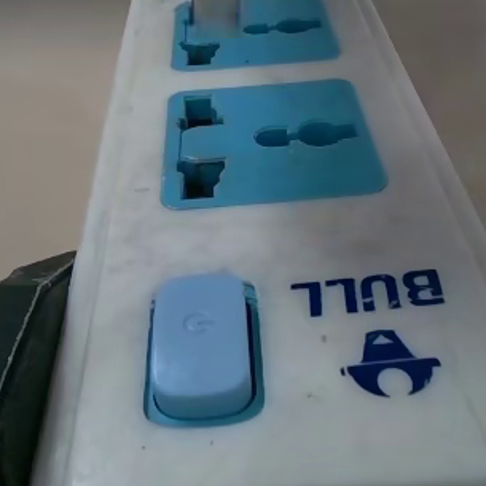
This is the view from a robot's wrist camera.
Question: xyz of the pale blue switch relative to the camera, in cm, axes x right, y down, z forward.
Answer: (-0.3, 1.6, 6.4)

Question: Give the power strip's coordinates in the camera frame, in cm, with axes x right, y down, z forward.
Answer: (0.8, 1.6, 6.6)

